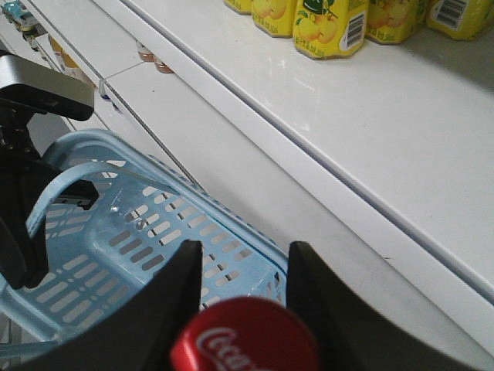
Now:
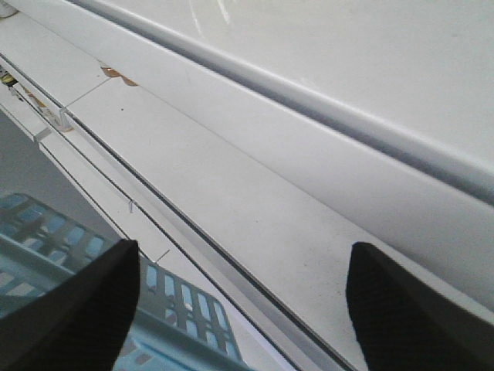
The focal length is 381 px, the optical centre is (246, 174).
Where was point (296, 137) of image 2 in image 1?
[291, 153]
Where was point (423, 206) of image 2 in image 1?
[333, 189]
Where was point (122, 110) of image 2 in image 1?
[153, 91]
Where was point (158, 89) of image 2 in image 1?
[223, 110]
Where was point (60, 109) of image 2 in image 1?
[100, 79]
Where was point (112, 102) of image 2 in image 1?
[144, 82]
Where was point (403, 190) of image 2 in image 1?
[327, 182]
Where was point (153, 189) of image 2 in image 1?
[171, 158]
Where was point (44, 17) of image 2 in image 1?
[146, 40]
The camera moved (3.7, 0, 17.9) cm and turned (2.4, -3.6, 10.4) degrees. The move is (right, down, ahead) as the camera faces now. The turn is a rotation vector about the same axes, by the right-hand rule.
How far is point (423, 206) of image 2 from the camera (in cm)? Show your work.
Match in image 1: (333, 189)
Lens distortion: small
Without the rotation = (333, 189) rotated by (-2.4, 3.6, -10.4) degrees = (361, 187)
Parallax in x = 361 - 423 = -62 px
Pixels from centre = 361 - 246 = 115 px
Depth = (focal length * move right - pixels from centre * move ahead) / parallax = (381 * 3.7 - 115 * 17.9) / (-62) = (1409.7 - 2058.5) / (-62) = -648.8 / (-62) = 10.5 cm
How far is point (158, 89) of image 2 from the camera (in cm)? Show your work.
Match in image 1: (223, 110)
Lens distortion: small
Without the rotation = (223, 110) rotated by (-2.4, 3.6, -10.4) degrees = (237, 129)
Parallax in x = 237 - 158 = 79 px
Pixels from centre = 237 - 246 = -9 px
Depth = (focal length * move right - pixels from centre * move ahead) / parallax = (381 * 3.7 - (-9) * 17.9) / 79 = (1409.7 - (-161.1)) / 79 = 1570.8 / 79 = 19.9 cm
